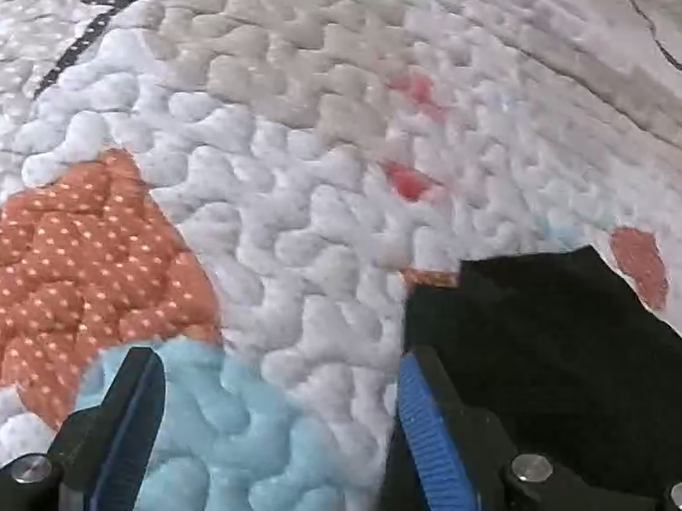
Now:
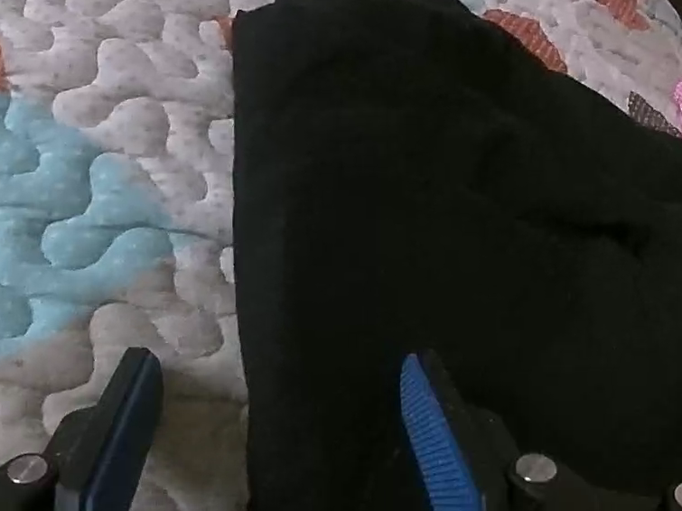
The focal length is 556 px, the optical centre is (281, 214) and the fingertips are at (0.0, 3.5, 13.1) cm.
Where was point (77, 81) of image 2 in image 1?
[285, 343]
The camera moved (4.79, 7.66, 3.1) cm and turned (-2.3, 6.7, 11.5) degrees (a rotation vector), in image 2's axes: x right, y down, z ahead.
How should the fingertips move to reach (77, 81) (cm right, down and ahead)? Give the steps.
Match in image 1: (285, 343)
Lens distortion: significant, but it mostly cancels in the depth
With the camera's turn undone = (285, 343) rotated by (2.3, -6.7, -11.5) degrees = (244, 323)
Disparity in y = 323 − 81 = 242 px
Pixels from centre = 323 − 214 = 109 px
Depth = (focal length × move down − pixels from centre × move ahead) / disparity = (556 × 7.66 − 109 × 3.1) / 242 = (4258.96 − 337.9) / 242 = 3921.06 / 242 = 16.2 cm
Right of the camera ≈ -6.4 cm
Down from the camera ≈ -4.2 cm
From the fingertips = (right, down, depth) − fingertips = (-6.4, -4.2, 16.2) − (0.0, 3.5, 13.1) = (-6.4, -7.7, 3.1) cm
If I closed now, would that point be between the fingertips? no
